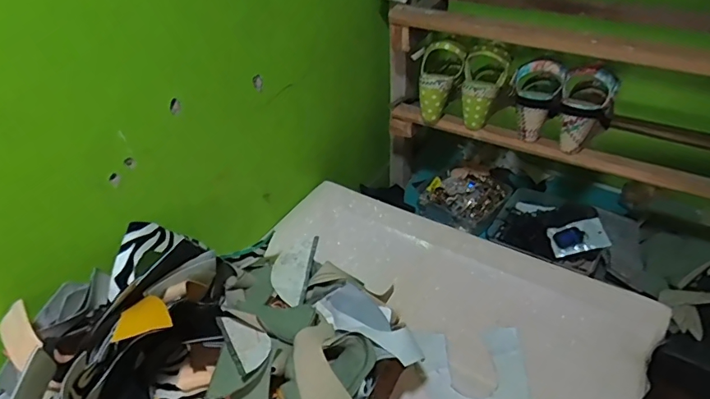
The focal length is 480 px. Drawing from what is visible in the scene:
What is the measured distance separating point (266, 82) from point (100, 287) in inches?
14.54

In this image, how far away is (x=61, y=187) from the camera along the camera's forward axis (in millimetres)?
506

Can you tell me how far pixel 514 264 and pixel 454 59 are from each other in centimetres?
44.3

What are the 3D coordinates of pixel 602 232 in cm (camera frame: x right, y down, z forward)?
(45.8, 6.2, 89.1)

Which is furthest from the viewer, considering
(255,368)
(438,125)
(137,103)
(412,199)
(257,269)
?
(412,199)

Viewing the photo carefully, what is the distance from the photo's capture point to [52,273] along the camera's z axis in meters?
0.527

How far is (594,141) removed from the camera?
0.960 m

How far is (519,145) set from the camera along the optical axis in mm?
854

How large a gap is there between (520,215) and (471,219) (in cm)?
10.1

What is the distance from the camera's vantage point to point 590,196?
1.108 meters

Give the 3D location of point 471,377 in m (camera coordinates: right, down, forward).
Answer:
(0.154, 0.236, 0.638)

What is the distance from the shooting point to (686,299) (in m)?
0.825

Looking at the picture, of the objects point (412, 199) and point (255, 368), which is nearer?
point (255, 368)

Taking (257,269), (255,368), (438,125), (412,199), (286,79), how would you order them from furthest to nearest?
(412,199), (438,125), (286,79), (257,269), (255,368)

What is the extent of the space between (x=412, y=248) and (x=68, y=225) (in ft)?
1.633

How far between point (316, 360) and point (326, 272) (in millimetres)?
134

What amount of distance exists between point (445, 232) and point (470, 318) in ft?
0.506

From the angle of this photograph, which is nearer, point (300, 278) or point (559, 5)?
point (300, 278)

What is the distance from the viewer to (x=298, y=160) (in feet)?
2.875

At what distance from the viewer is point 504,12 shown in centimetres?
90.8

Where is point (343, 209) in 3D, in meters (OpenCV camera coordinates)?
(-0.022, 0.019, 0.884)

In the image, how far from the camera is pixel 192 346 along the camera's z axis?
54.8 cm

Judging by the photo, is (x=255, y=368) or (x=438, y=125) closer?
(x=255, y=368)
